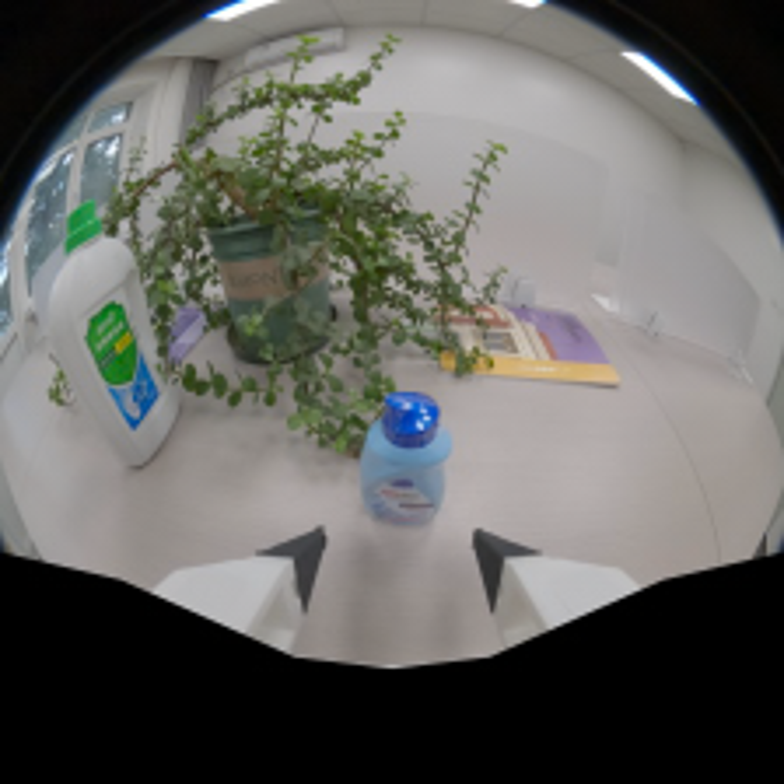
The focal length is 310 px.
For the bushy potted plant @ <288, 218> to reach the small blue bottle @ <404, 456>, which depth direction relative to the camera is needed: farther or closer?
closer
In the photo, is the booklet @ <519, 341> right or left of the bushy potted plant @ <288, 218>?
right
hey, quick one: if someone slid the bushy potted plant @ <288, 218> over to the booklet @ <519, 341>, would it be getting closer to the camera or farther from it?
farther
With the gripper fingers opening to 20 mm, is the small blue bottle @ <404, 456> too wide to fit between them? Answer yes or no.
Yes
